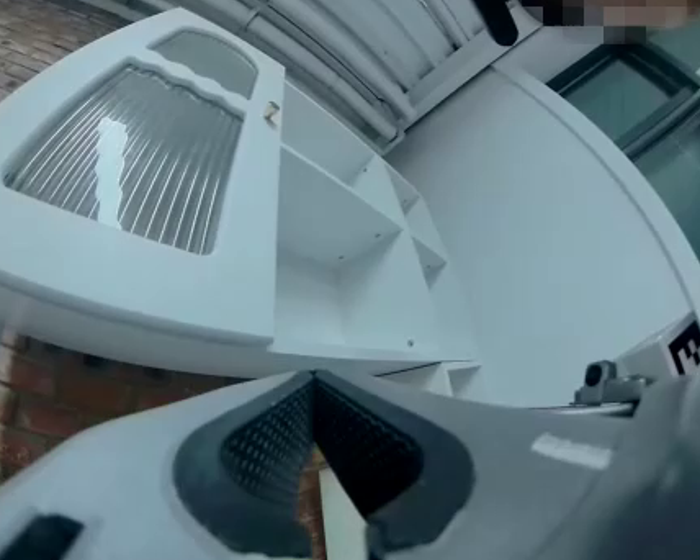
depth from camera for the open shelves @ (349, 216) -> 21.8 inches
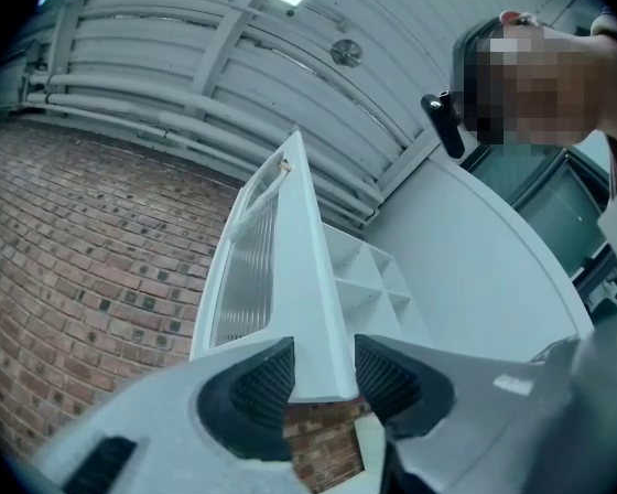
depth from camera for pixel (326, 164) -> 46.8 inches
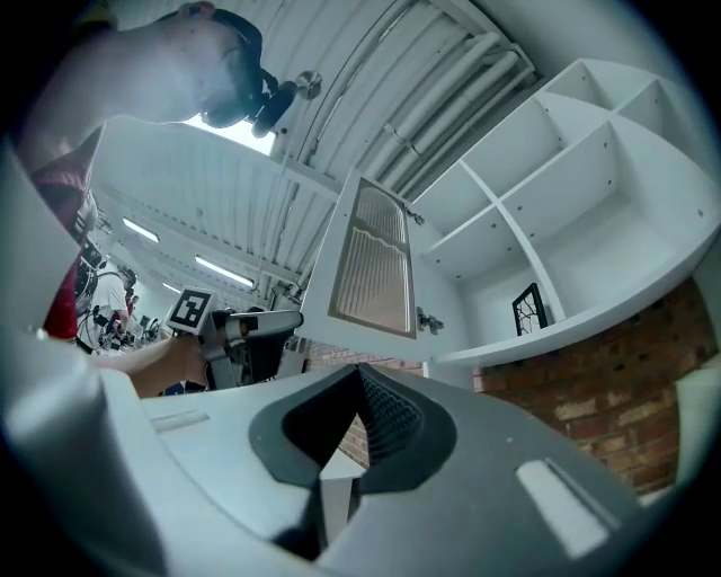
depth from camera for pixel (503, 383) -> 15.2 inches
